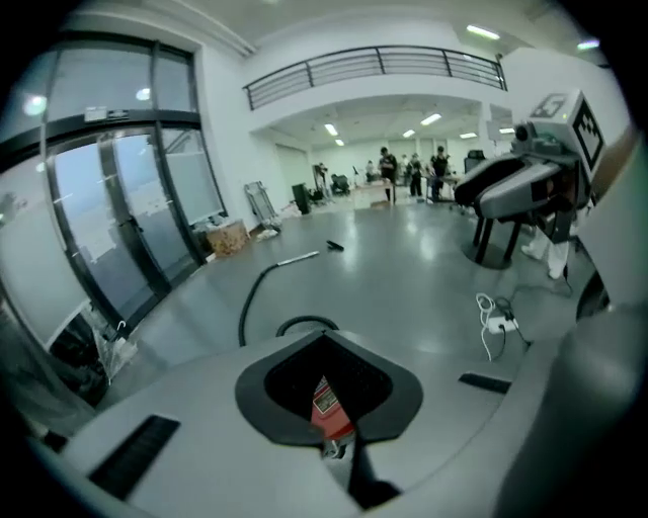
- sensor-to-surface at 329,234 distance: 2.3 metres
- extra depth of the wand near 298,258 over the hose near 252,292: 0.5 metres
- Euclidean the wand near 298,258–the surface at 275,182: 3.4 metres
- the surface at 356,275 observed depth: 1.4 metres
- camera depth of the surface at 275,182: 4.1 metres
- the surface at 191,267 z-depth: 2.0 metres
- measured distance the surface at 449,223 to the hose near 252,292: 2.9 metres
